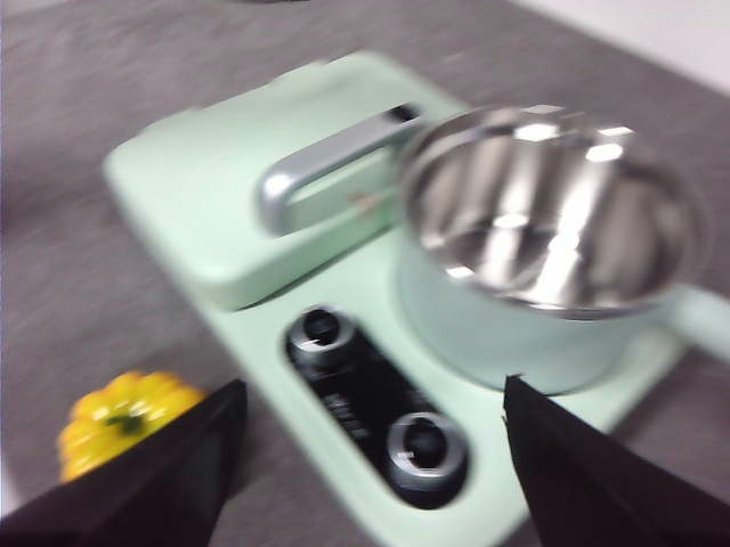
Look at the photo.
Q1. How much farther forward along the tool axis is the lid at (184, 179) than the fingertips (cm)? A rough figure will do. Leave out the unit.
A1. 25

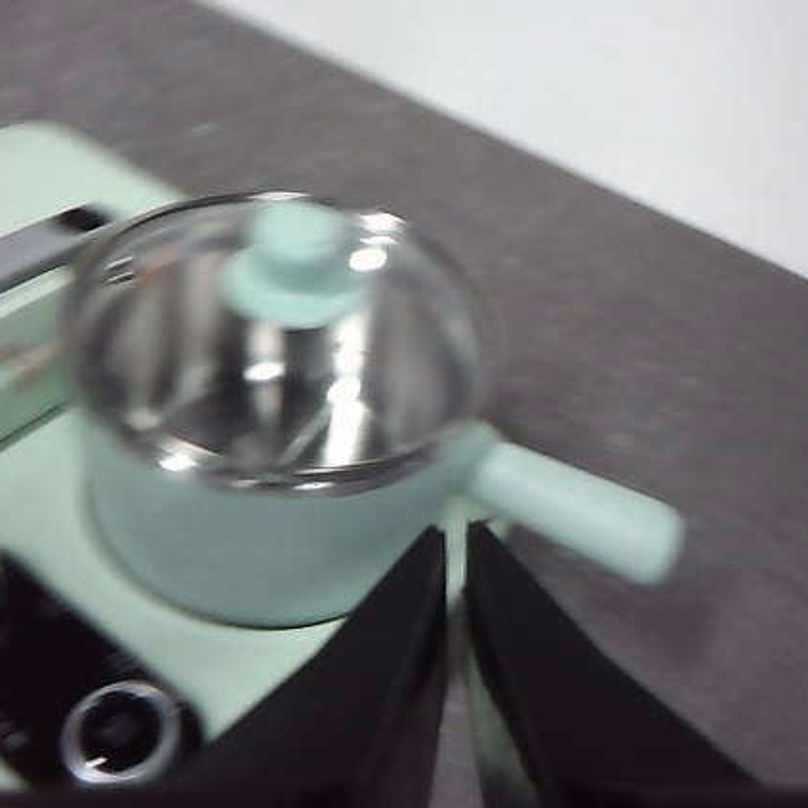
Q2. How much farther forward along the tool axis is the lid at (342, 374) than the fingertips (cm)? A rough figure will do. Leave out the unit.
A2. 23

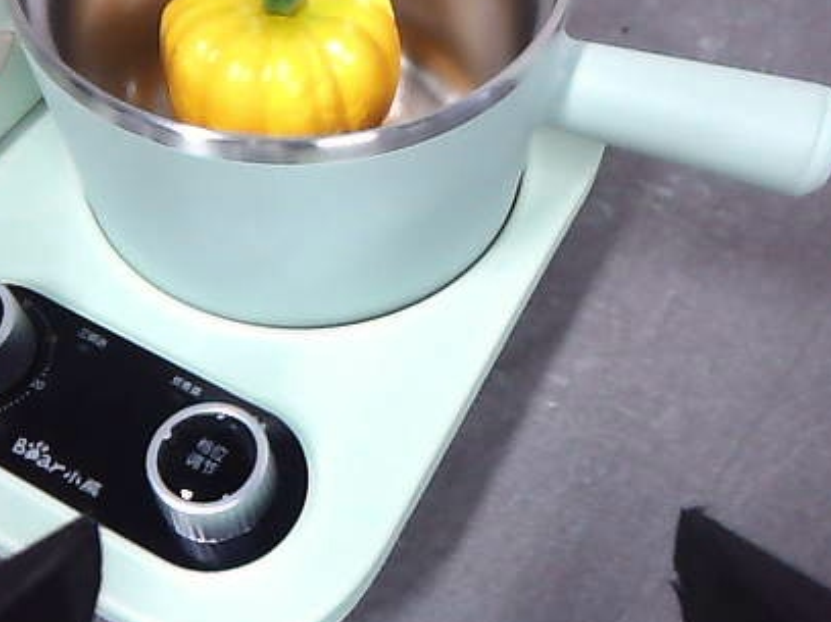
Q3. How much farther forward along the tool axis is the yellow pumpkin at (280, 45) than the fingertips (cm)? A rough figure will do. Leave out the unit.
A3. 19

